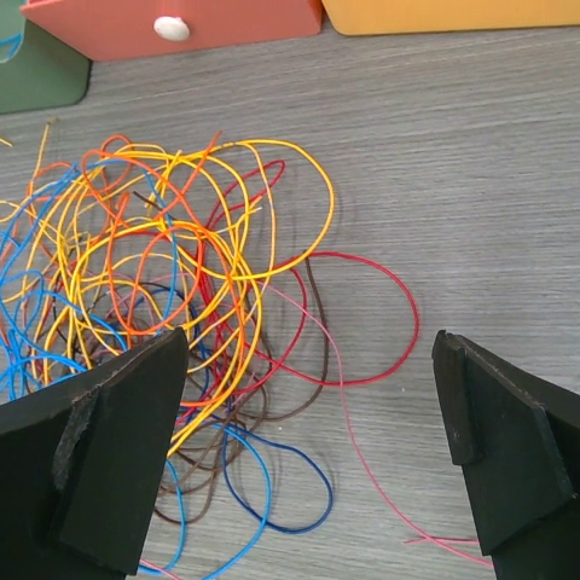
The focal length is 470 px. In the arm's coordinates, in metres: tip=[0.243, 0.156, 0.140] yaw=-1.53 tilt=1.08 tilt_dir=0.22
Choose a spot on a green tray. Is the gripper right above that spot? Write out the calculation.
Green tray: at (45, 75)
Spot straight below the gripper: (383, 360)
Error right in the image ~ -0.223 m
Error up in the image ~ 0.192 m
Image right, in the arm's axes = (cos(yaw), sin(yaw)) = (cos(-1.53), sin(-1.53)) = (0.041, -0.999)
Image up, in the arm's axes = (-sin(yaw), cos(yaw)) = (0.999, 0.041)
Move = error right * image right + error up * image up = -0.223 * (0.041, -0.999) + 0.192 * (0.999, 0.041) = (0.183, 0.231) m
Target = tip + move = (0.243, 0.156) + (0.183, 0.231) = (0.426, 0.387) m
Distance to move = sqrt(0.183**2 + 0.231**2) = 0.295 m
Lined up (within 0.02 m)? 0.295 >= 0.02, so no
